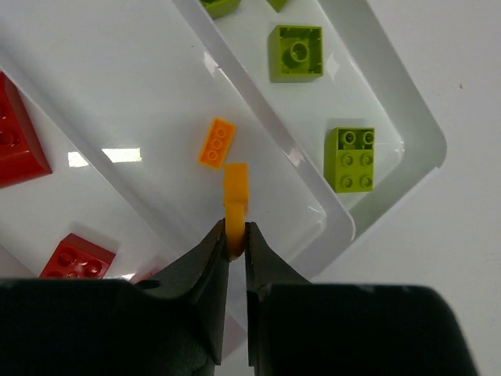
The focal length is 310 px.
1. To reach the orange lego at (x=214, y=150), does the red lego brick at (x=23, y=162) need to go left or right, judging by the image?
Right
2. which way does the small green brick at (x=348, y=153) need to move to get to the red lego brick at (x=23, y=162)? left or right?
Left
